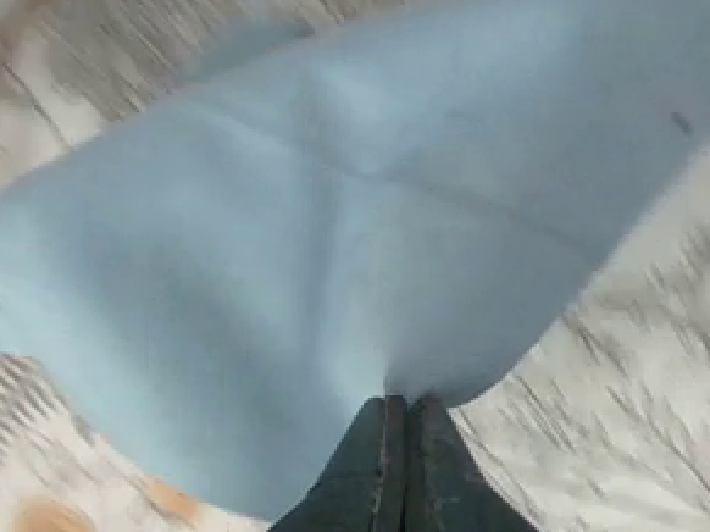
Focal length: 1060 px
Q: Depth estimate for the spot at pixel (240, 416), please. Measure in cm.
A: About 17.8 centimetres from the camera.
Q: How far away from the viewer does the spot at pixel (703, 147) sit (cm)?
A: Close to 21.5 centimetres.
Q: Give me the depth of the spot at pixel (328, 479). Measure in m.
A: Depth: 0.109 metres.
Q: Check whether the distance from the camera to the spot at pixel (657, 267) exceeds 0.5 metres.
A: nope
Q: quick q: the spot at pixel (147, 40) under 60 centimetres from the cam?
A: yep
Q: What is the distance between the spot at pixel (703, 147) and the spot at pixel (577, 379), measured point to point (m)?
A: That's roughly 0.059 metres.
